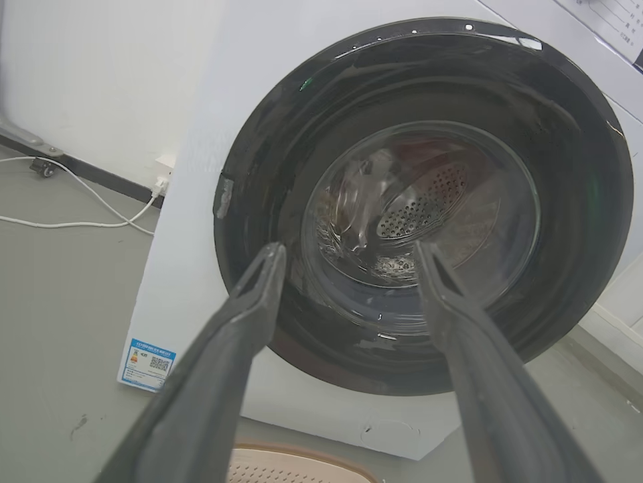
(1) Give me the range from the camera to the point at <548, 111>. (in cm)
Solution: Approx. 32.8 centimetres
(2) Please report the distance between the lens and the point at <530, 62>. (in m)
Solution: Approx. 0.306 metres
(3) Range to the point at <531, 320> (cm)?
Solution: Approx. 44.7 centimetres
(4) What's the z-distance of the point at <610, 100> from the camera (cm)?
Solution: Approx. 36.1 centimetres
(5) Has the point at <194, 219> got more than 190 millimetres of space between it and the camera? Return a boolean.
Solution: True
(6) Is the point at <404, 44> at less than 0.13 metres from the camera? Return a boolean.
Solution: False
